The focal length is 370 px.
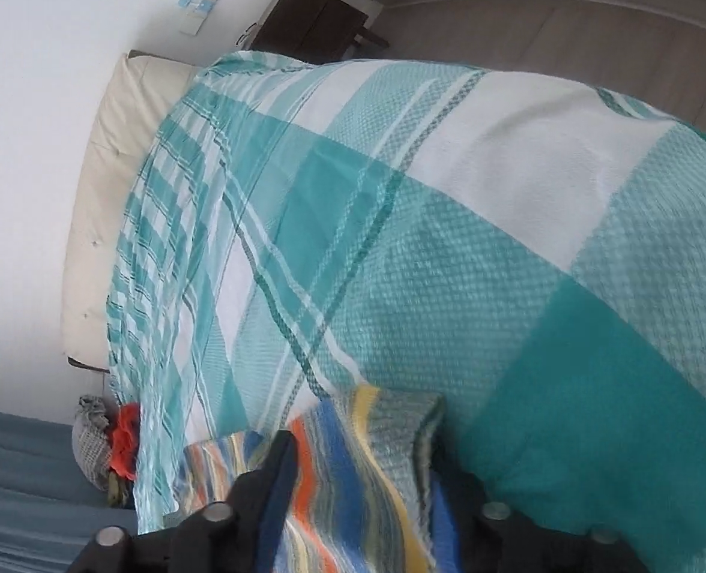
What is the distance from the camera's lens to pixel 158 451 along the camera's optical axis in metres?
0.51

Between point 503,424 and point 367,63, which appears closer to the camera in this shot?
point 503,424

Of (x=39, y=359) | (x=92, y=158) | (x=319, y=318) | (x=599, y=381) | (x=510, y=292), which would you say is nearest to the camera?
(x=599, y=381)

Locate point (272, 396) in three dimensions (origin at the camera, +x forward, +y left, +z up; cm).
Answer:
(18.8, 4.4, -5.8)

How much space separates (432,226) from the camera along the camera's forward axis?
0.376 ft

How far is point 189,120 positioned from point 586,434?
1347 mm

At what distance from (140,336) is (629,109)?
1586 millimetres

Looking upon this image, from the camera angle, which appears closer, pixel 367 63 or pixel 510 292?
pixel 510 292

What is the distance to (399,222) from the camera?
0.421ft

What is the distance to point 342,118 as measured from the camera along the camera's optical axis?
187 mm

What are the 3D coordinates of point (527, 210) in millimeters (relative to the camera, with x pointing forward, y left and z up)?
(88, -45, 21)

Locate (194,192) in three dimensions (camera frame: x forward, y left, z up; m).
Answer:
(0.867, 0.400, 0.253)

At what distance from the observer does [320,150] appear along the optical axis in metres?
0.20

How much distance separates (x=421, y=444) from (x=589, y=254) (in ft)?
0.22

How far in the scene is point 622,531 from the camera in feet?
0.17

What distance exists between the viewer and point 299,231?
0.19 meters

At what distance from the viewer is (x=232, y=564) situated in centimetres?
5.4

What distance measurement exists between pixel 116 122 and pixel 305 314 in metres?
1.51

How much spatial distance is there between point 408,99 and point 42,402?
297.6 cm

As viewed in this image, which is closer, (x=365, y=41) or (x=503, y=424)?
(x=503, y=424)

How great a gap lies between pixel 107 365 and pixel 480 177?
224.5 centimetres

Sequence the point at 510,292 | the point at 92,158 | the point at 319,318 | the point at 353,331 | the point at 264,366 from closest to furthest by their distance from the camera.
the point at 510,292
the point at 353,331
the point at 319,318
the point at 264,366
the point at 92,158

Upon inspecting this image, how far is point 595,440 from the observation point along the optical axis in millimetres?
63
